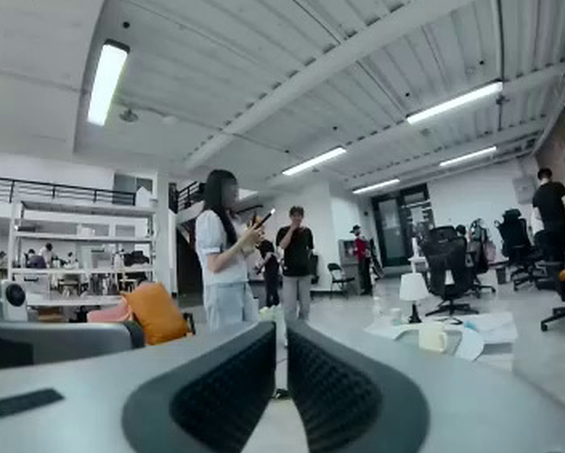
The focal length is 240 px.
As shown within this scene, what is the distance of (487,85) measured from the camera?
2.000 m

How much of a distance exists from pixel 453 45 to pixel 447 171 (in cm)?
404.7

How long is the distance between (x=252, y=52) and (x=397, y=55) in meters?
1.567

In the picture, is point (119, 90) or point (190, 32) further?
point (119, 90)

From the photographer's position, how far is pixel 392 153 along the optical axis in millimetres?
4936

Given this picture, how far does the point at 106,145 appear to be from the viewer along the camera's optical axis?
3.297 metres

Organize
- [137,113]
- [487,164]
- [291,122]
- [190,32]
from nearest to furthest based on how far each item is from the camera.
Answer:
[190,32], [137,113], [291,122], [487,164]

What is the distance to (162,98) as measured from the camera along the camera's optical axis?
2483 mm

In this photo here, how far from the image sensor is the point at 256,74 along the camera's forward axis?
2.313 meters

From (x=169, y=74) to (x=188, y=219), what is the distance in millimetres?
5296

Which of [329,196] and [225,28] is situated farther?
[329,196]

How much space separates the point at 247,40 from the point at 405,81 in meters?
2.004

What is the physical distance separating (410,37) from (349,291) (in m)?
5.070

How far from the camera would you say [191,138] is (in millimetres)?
3540

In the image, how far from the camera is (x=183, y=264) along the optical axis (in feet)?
21.773

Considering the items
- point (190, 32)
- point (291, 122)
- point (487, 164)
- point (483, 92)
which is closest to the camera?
point (190, 32)

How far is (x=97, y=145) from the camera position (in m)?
3.237

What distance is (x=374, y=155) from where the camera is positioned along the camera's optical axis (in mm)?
4934

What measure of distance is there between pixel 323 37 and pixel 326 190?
3.923 meters

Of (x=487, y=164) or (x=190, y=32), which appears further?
(x=487, y=164)

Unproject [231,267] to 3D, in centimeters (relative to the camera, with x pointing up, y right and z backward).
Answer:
(-25.7, -31.2, -148.4)

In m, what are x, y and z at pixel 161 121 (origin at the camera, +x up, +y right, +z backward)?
(1.433, -1.686, -2.943)

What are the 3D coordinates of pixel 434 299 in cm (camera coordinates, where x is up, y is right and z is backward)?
(-125.2, 250.3, -362.2)
